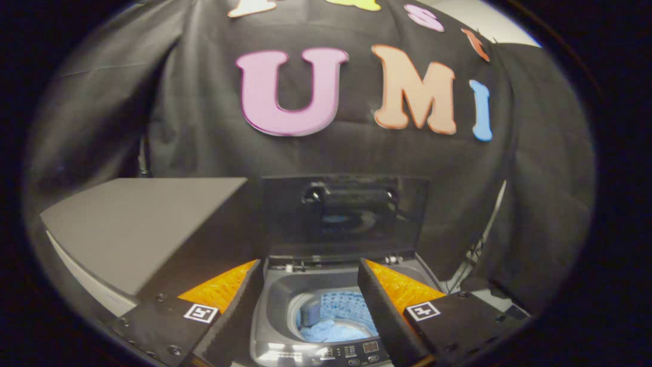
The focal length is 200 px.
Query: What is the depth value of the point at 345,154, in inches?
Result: Approx. 21.6 in.
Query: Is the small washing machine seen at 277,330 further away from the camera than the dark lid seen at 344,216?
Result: No.
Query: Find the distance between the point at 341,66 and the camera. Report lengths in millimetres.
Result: Approx. 449 mm.
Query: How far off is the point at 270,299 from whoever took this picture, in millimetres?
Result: Approx. 296 mm.
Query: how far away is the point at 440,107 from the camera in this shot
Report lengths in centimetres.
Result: Approx. 51.4 cm.
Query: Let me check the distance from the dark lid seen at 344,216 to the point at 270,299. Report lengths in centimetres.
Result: Approx. 23.7 cm.
